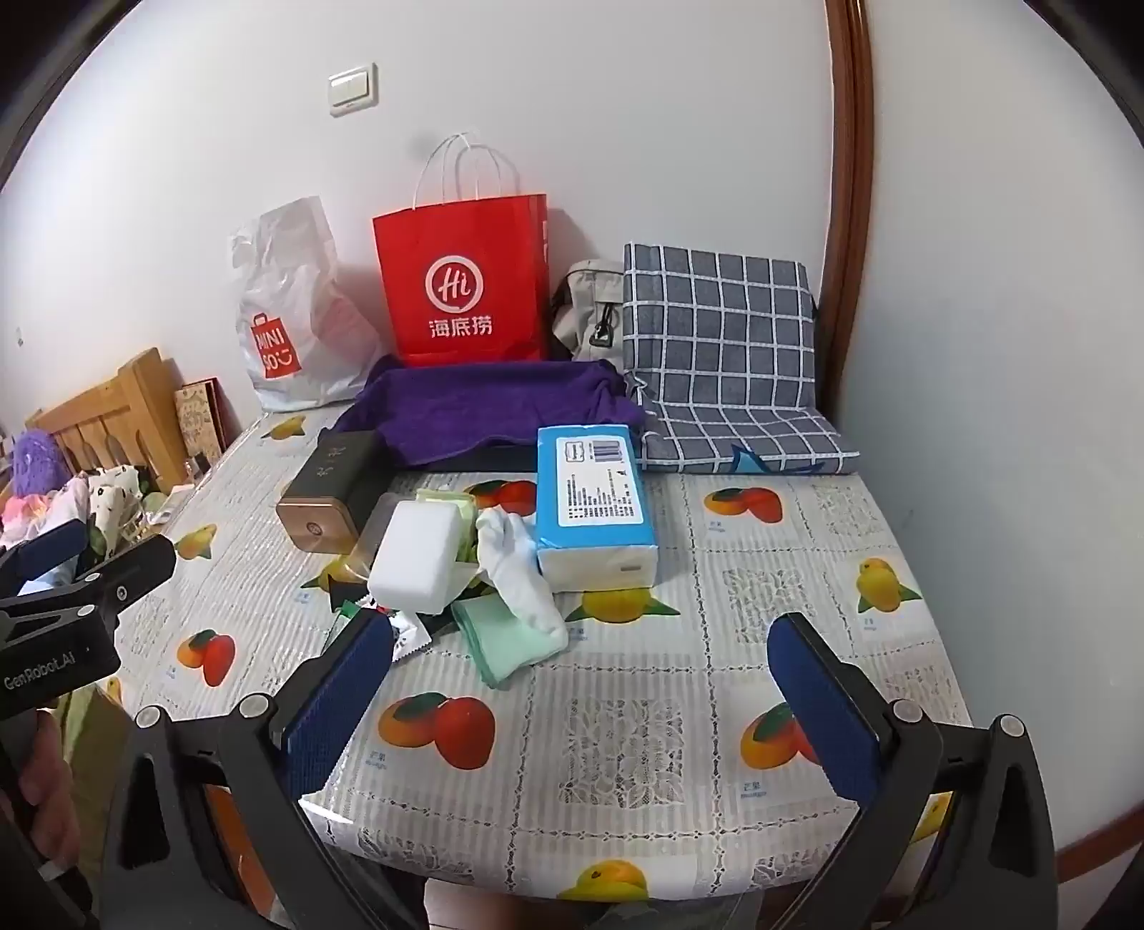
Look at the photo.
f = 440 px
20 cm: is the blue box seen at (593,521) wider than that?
No
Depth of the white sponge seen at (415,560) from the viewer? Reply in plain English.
Looking through the camera, the white sponge seen at (415,560) is about 28.0 cm away.
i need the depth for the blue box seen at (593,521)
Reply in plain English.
Relative to the camera, the blue box seen at (593,521) sits at a depth of 33.0 cm.
